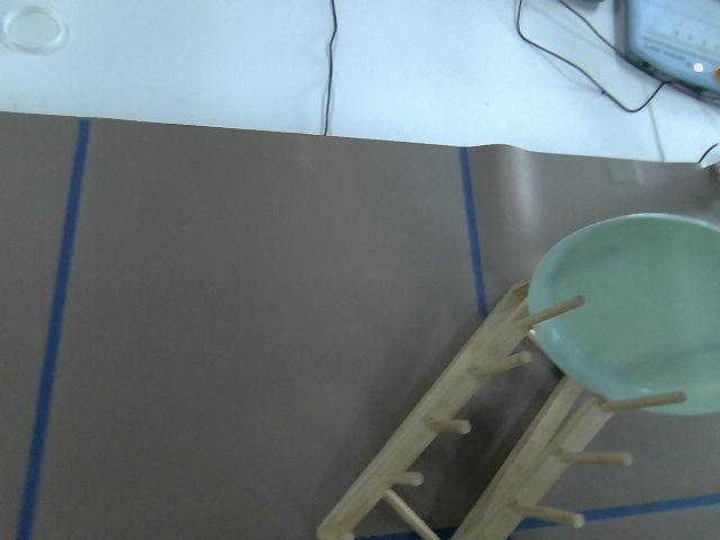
Of pixel 155,277 and pixel 289,151, which lies nearer to the camera? Reply in plain English.
Pixel 155,277 is closer.

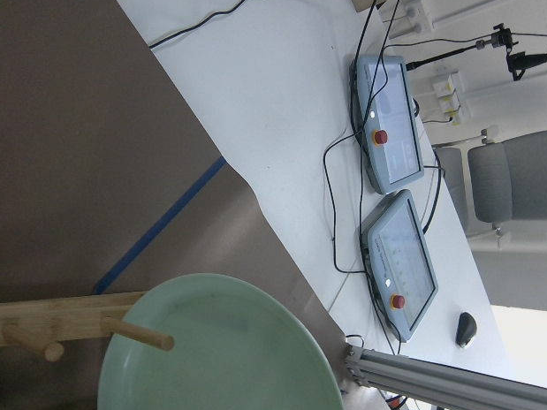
Of pixel 374,227 and pixel 63,176, which lies nearer to the camera? Reply in plain English.
Pixel 63,176 is closer.

